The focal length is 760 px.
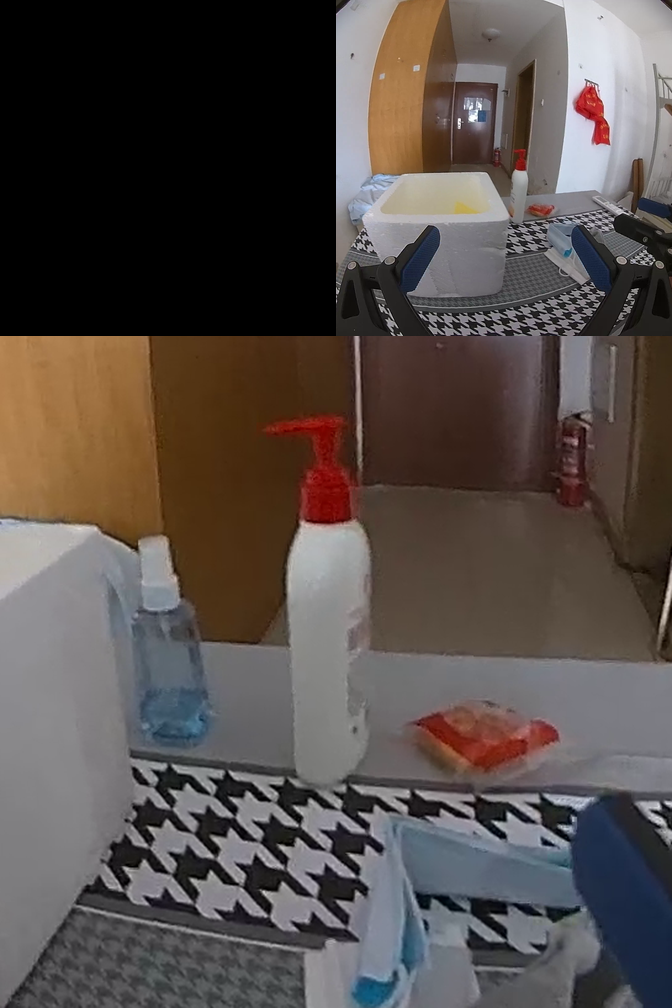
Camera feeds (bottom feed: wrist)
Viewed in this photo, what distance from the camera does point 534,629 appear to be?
7.741ft

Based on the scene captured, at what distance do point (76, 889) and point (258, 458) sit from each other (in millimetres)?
1921

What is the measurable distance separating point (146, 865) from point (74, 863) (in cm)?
4.3

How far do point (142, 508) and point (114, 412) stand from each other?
0.21 meters

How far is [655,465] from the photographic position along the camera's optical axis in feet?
8.39

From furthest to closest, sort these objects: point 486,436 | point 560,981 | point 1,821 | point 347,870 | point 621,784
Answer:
point 486,436 → point 621,784 → point 347,870 → point 1,821 → point 560,981

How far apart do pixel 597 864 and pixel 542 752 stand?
0.33m

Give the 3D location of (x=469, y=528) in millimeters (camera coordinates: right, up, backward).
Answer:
(592, 623, -3250)

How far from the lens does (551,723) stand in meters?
0.48

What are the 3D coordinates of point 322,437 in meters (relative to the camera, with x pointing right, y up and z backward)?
(-0.006, 0.116, -0.364)

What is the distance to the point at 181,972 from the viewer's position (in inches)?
12.01

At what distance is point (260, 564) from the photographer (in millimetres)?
2241

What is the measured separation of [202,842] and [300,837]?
5.1 cm

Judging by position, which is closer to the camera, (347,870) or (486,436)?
(347,870)

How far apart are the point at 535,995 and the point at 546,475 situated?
3817mm

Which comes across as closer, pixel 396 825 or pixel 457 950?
pixel 457 950

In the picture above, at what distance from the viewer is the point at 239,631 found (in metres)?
2.08

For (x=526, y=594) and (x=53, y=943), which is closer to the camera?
(x=53, y=943)

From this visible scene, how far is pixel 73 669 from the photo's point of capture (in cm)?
32.2

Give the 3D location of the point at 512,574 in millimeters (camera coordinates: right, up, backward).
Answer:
(668, 355, -2783)

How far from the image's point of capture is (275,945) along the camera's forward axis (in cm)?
32.2

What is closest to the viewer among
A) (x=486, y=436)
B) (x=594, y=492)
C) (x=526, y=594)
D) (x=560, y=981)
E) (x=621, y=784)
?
(x=560, y=981)

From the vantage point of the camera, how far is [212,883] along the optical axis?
35.8 cm
